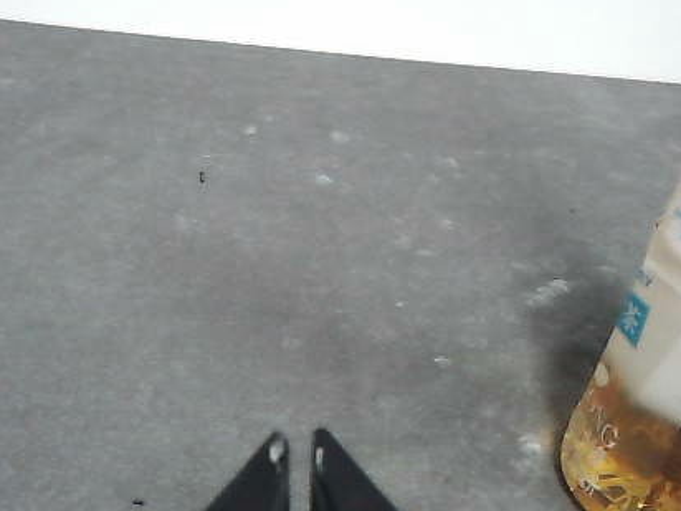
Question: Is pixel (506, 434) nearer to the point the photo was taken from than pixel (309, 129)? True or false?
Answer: true

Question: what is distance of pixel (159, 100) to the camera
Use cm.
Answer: I'd say 55.3 cm.

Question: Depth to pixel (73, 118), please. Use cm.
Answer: That's 50.5 cm.

